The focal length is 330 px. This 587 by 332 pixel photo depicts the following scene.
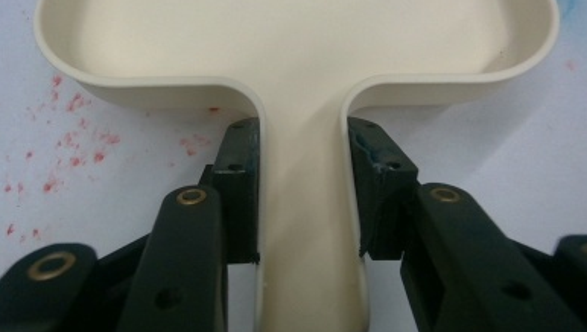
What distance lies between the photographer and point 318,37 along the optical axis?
0.130 meters

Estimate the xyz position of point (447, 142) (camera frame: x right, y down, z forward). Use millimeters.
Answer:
(63, -10, 136)

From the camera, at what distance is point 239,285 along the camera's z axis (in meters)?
0.125

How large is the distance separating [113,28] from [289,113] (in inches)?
3.05

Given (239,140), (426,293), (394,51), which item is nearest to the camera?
(426,293)

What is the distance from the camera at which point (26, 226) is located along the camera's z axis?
13.3cm

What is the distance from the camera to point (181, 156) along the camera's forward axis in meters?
0.136

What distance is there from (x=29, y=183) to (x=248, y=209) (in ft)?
0.385

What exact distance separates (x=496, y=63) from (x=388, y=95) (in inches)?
1.78

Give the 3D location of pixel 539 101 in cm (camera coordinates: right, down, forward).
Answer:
(10.2, -2.7, 13.9)

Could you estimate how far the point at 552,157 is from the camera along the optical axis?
13.5 centimetres

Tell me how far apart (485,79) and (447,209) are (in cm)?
5.7

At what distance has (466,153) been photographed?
13.5 cm

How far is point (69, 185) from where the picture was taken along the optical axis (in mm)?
135

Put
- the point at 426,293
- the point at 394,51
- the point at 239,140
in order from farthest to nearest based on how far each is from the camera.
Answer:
the point at 394,51 > the point at 239,140 > the point at 426,293

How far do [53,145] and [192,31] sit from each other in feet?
0.254

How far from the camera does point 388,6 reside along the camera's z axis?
133mm

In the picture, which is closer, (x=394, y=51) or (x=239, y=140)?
(x=239, y=140)

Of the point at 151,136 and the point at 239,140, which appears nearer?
the point at 239,140

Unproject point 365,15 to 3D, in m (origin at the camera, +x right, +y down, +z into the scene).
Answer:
(0.029, -0.060, 0.132)

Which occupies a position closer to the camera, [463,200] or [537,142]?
[463,200]

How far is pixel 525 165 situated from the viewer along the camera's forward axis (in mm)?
135

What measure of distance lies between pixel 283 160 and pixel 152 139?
0.063 meters
